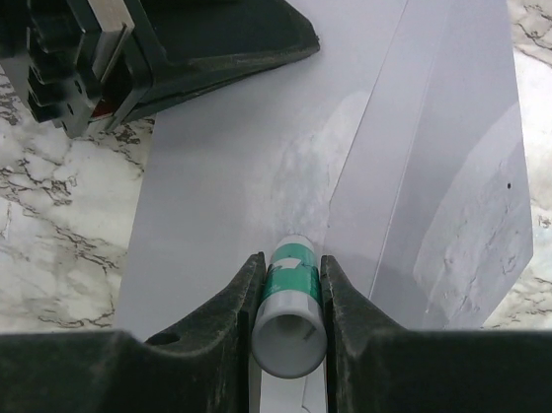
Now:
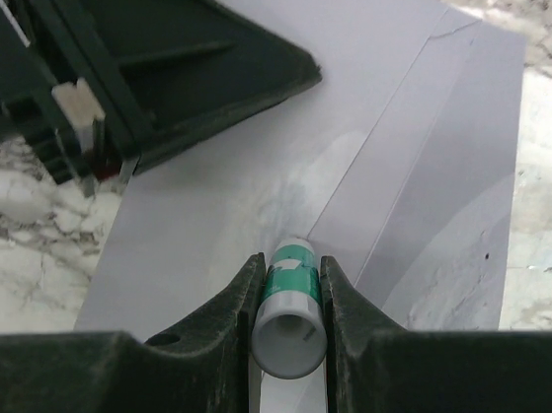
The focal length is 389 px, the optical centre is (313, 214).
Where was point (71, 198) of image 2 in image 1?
[46, 145]
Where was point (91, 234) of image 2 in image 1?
[63, 183]
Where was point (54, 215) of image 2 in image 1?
[26, 162]
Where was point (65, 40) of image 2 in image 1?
out of view
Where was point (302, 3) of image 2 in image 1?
out of view
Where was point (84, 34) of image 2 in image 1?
out of view
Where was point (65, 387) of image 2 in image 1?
on the gripper
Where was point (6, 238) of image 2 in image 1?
out of view
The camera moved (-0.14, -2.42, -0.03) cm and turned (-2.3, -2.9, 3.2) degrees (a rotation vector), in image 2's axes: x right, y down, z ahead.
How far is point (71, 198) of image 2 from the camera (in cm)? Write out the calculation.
Same point in image 1: (46, 145)
Lens distortion: small
Without the rotation = (46, 145) rotated by (2.3, 2.9, -3.2) degrees = (69, 145)
Shift in y = 145 - 198 = -53 px
Pixels from centre = 145 - 214 = -69 px
Depth = (focal length · move down - pixels from centre · move ahead) / shift = (389 · (-2.42) - (-69) · (-0.03)) / (-53) = (-941.38 - 2.07) / (-53) = -943.45 / (-53) = 17.8 cm
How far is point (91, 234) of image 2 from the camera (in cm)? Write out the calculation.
Same point in image 1: (63, 183)
Lens distortion: small
Without the rotation = (63, 183) rotated by (2.3, 2.9, -3.2) degrees = (88, 182)
Shift in y = 182 - 234 = -52 px
Pixels from centre = 182 - 214 = -32 px
Depth = (focal length · move down - pixels from centre · move ahead) / shift = (389 · (-2.42) - (-32) · (-0.03)) / (-52) = (-941.38 - 0.96) / (-52) = -942.34 / (-52) = 18.1 cm
